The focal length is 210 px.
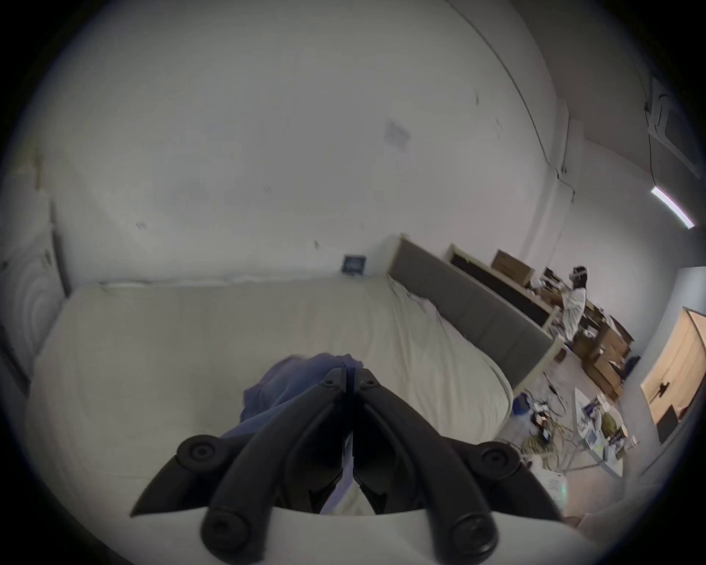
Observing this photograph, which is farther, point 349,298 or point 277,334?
point 349,298

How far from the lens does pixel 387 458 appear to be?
6.4cm

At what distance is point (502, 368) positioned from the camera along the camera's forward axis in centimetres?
79.5

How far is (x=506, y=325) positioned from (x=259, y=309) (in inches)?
43.71

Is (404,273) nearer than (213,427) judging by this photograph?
No

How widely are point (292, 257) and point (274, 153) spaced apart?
58.3cm

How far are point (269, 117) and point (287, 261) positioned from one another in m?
0.780

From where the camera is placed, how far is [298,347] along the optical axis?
2.225 feet

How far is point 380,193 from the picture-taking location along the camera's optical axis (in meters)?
1.233

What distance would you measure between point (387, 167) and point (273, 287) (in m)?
0.967

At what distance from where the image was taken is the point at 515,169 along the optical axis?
191.0cm

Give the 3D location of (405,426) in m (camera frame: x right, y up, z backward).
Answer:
(0.018, -0.050, -0.060)

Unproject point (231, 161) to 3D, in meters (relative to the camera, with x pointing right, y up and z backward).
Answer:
(-0.554, 0.554, -0.735)

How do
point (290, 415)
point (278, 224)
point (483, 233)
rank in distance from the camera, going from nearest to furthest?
point (290, 415), point (278, 224), point (483, 233)

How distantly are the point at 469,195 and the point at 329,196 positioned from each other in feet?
4.736

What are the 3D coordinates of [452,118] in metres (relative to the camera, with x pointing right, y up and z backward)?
(0.754, 1.253, -1.144)

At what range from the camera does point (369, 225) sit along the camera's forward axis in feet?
4.339

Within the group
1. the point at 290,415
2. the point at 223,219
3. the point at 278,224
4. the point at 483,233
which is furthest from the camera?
the point at 483,233

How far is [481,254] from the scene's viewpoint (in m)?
2.447

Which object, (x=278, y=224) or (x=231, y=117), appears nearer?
(x=231, y=117)

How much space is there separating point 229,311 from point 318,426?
80.5 cm

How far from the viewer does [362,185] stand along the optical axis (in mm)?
1147

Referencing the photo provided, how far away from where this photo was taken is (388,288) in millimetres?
1267
